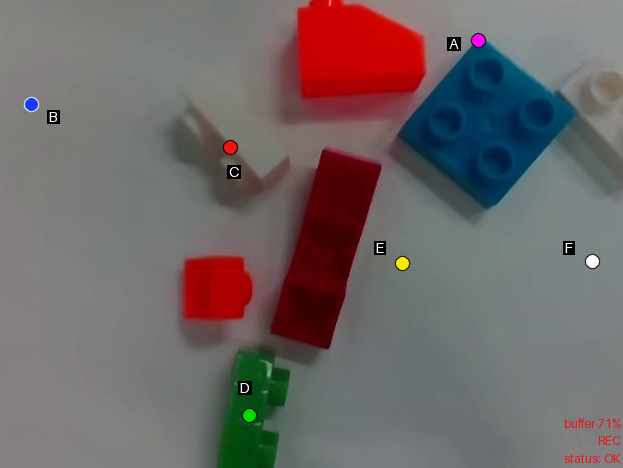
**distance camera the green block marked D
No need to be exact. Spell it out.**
eighteen centimetres

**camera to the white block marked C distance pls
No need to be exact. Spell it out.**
eighteen centimetres

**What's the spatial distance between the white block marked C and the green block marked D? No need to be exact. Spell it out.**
seven centimetres

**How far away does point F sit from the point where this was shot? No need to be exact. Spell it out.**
nineteen centimetres

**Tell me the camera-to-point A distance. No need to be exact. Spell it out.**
nineteen centimetres

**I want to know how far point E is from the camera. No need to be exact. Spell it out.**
nineteen centimetres

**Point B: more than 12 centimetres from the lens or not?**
yes

